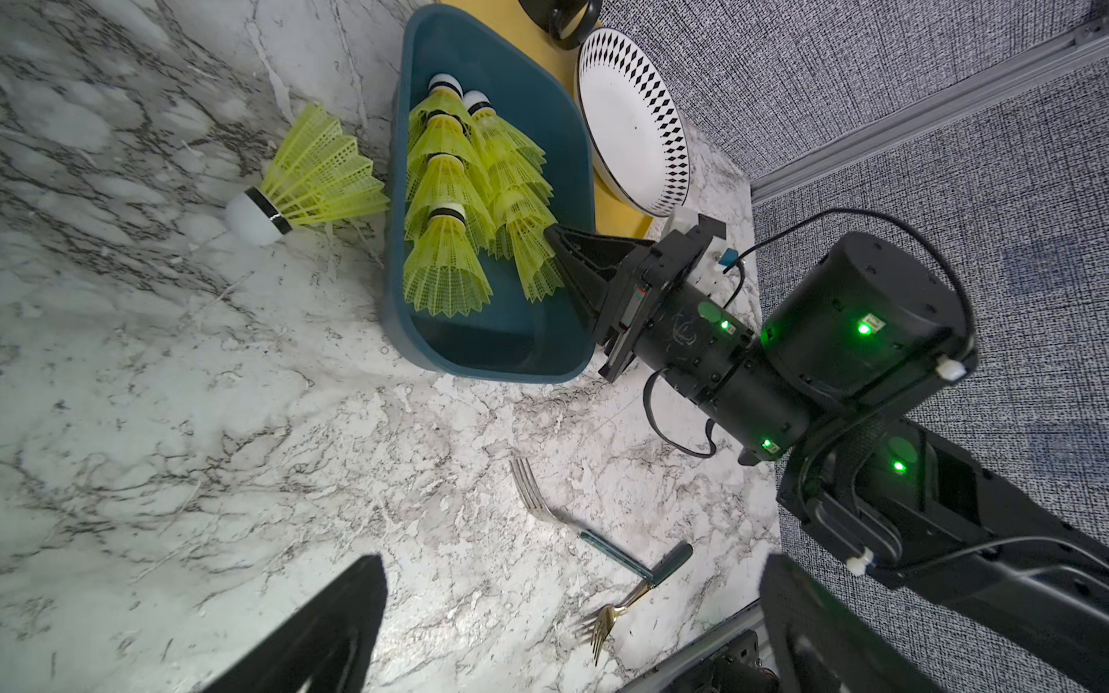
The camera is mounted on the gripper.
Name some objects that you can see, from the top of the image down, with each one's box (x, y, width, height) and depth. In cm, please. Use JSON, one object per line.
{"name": "blue plastic bin", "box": [382, 5, 213, 378], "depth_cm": 34.1}
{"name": "white patterned bowl", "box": [574, 28, 117, 189], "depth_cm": 50.1}
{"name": "yellow shuttlecock", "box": [408, 73, 69, 78], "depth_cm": 28.8}
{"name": "yellow shuttlecock", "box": [463, 91, 82, 78], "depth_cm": 30.2}
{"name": "yellow shuttlecock", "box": [225, 103, 164, 142], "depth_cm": 21.7}
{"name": "yellow shuttlecock", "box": [406, 114, 84, 89], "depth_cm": 27.0}
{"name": "yellow shuttlecock", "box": [405, 154, 90, 96], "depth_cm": 26.9}
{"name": "yellow shuttlecock", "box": [403, 203, 89, 114], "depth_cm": 26.8}
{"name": "silver fork", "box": [511, 456, 144, 128], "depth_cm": 31.9}
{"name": "gold fork", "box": [590, 542, 103, 124], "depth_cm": 36.6}

